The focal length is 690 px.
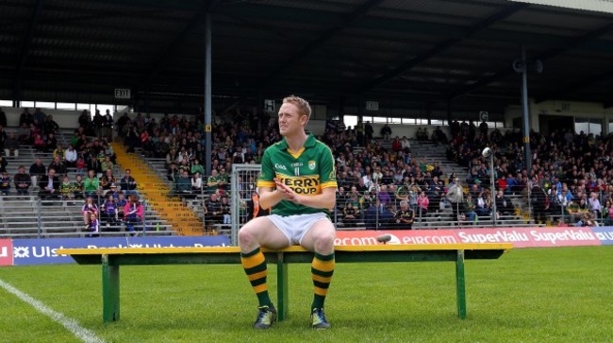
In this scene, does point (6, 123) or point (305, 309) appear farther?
point (6, 123)

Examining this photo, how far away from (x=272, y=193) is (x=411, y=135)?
33954 millimetres

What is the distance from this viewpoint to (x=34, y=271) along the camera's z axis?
45.9 ft

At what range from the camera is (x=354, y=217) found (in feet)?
72.0

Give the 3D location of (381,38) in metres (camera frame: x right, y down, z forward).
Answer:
(3.08, -5.46, 28.44)

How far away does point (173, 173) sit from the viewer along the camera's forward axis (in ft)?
77.4

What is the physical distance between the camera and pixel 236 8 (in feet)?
77.6

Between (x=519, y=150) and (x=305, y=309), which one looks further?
(x=519, y=150)

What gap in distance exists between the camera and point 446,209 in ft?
79.1

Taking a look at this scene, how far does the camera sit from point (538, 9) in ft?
84.3

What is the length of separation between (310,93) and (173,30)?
40.7ft

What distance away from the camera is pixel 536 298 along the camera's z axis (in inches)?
301

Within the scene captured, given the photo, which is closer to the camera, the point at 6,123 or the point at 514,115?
the point at 6,123

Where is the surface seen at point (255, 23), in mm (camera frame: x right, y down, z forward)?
(-1865, -5372, 25141)

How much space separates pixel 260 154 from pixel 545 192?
36.8 feet

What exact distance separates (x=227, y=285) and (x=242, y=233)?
4570 mm

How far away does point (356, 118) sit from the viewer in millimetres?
39906

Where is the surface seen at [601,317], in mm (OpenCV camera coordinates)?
(2510, 1245, 5902)

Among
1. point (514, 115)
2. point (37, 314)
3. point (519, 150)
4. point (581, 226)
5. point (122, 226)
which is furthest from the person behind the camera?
point (514, 115)

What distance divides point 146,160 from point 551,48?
17983mm

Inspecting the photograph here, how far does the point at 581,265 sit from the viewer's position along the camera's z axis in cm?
1324

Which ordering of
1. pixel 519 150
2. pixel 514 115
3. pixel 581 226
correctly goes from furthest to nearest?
pixel 514 115 → pixel 519 150 → pixel 581 226

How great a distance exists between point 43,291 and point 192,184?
1244 centimetres
